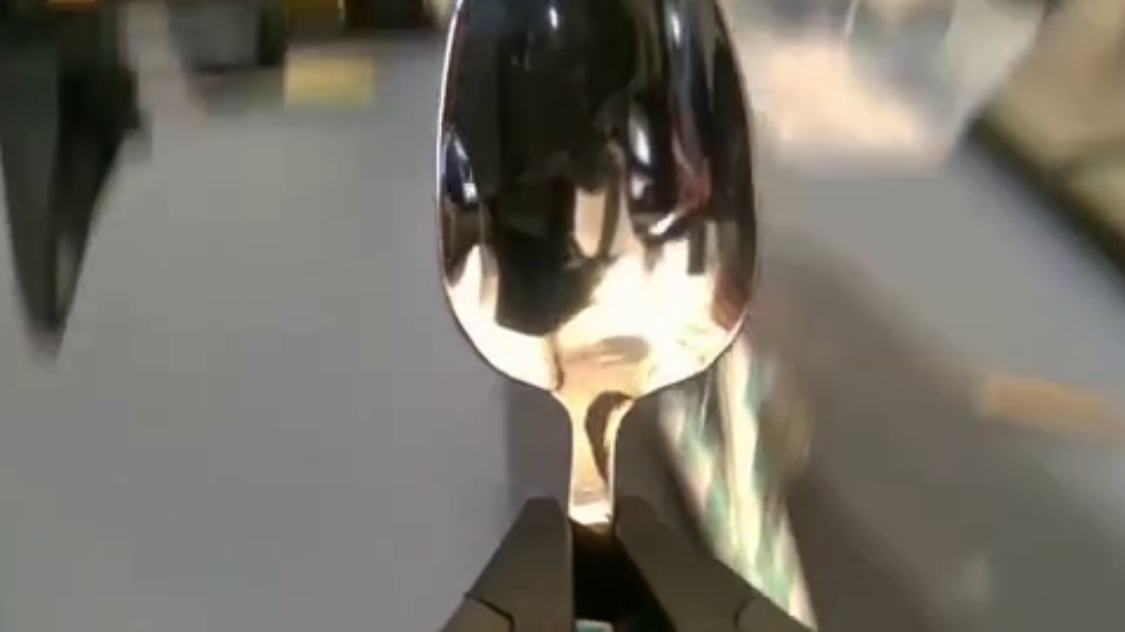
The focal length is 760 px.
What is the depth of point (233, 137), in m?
0.449
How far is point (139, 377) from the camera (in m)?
0.333
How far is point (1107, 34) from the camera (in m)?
2.764
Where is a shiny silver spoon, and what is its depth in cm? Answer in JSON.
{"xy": [593, 186], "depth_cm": 11.4}
